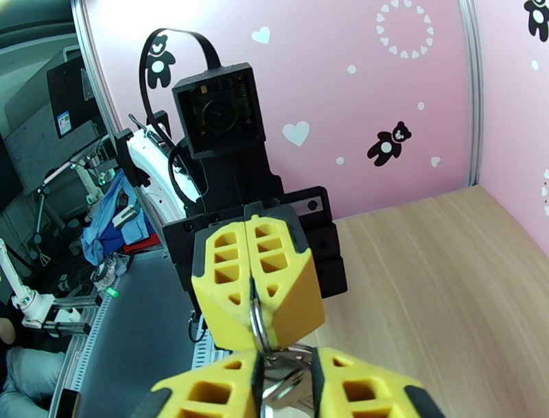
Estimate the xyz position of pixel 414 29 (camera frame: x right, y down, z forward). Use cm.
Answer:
(33.9, -49.3, 57.5)

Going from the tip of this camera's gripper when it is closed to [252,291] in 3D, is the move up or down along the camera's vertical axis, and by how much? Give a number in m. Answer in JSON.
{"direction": "up", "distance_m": 0.023}

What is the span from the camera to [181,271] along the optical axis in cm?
16.3

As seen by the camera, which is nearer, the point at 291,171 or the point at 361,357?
the point at 361,357

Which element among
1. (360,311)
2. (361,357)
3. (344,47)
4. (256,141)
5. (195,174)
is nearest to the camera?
(256,141)

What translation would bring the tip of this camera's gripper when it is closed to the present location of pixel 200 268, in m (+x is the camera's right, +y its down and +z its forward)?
(-0.038, -0.028, 0.027)

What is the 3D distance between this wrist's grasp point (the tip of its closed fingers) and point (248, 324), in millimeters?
20

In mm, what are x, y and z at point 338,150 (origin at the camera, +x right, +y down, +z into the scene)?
(141, -179, 751)

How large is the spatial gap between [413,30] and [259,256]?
0.767 m

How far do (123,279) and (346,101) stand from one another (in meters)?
0.815

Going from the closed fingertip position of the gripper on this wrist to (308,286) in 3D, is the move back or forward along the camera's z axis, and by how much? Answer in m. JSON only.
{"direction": "forward", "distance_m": 0.018}

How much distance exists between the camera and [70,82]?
1.918ft

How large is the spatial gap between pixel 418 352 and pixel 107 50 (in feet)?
3.190

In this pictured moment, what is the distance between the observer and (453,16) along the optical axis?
1.777 feet

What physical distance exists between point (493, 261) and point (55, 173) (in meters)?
1.206

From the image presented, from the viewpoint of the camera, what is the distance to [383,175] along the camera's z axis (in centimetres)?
79.6

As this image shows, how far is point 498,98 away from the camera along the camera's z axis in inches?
22.62

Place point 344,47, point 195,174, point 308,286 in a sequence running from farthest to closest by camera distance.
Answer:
point 344,47 → point 195,174 → point 308,286

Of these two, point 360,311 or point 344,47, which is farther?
point 344,47

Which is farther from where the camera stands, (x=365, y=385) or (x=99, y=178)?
(x=99, y=178)

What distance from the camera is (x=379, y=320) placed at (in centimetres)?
50.5

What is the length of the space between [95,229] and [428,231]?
1048 millimetres

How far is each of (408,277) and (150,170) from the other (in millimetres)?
527

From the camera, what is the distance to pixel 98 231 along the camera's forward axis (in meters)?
0.847

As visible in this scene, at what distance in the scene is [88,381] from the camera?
0.468 m

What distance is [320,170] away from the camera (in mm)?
777

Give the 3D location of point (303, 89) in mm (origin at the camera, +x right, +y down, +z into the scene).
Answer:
(44, -314, 660)
